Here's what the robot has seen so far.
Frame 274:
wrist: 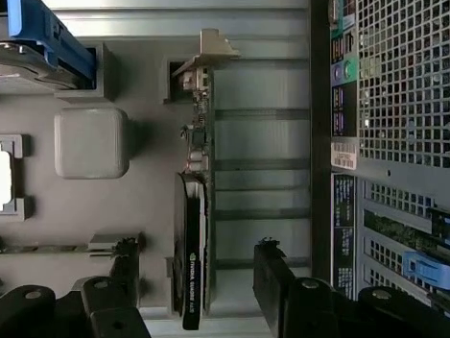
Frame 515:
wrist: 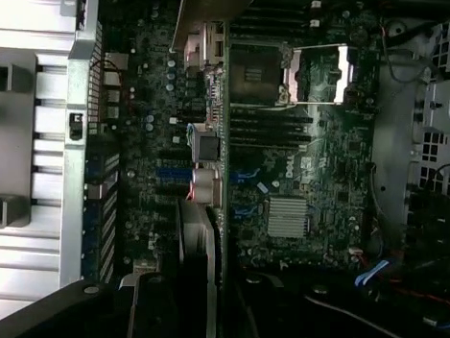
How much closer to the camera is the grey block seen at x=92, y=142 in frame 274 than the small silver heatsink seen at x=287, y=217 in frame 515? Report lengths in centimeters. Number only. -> 28
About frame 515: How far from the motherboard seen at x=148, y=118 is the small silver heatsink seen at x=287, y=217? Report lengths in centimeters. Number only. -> 19
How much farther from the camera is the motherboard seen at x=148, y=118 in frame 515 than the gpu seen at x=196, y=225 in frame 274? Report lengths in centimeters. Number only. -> 20
